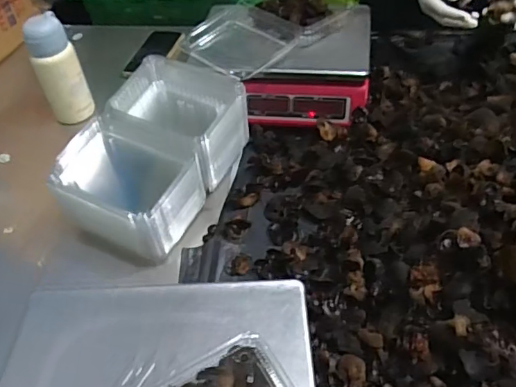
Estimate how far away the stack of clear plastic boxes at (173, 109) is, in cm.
77.3
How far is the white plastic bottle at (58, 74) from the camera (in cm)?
87.3
